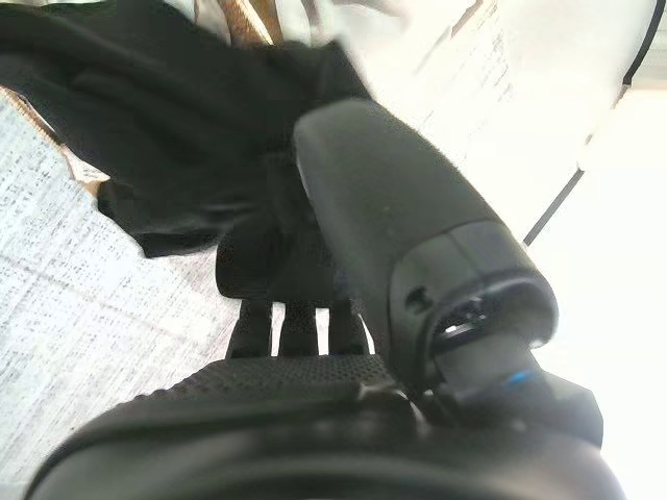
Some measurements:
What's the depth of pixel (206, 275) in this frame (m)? Maybe 0.974 m.
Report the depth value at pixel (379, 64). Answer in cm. Roughly 55.9 cm from the viewpoint.
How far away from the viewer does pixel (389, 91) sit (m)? Roughly 0.611 m.
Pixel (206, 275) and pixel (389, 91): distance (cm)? I'd say 72.4 cm.
